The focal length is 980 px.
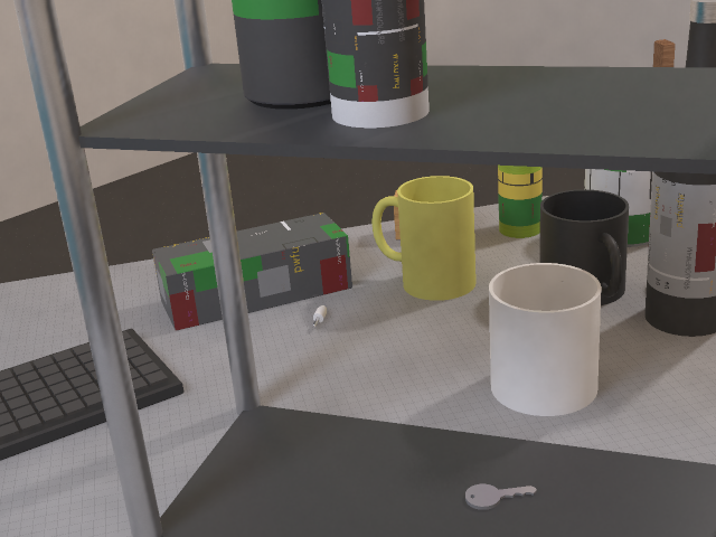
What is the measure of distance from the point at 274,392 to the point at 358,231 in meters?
0.362

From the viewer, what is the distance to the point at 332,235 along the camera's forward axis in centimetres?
102.8

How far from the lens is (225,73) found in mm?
688

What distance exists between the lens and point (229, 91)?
25.29 inches

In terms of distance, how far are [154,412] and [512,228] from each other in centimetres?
48.3

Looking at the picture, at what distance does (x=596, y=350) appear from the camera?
809 millimetres

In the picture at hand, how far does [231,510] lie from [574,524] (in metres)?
0.247

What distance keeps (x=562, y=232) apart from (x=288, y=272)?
0.282 meters

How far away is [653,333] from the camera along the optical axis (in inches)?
36.12

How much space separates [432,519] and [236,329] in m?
0.228

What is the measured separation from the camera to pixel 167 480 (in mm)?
771

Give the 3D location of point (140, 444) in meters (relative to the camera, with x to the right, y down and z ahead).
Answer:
(-0.148, 0.119, 0.665)

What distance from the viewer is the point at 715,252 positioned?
34.33 inches

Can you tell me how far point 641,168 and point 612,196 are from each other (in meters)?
0.536

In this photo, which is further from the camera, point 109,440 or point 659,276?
point 659,276

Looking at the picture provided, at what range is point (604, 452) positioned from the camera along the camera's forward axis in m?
0.748

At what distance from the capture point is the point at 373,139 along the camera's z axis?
0.527 metres

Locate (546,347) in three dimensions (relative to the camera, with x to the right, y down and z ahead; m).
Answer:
(0.151, 0.063, 0.782)

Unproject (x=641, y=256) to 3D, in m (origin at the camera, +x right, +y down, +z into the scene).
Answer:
(0.310, -0.013, 1.069)
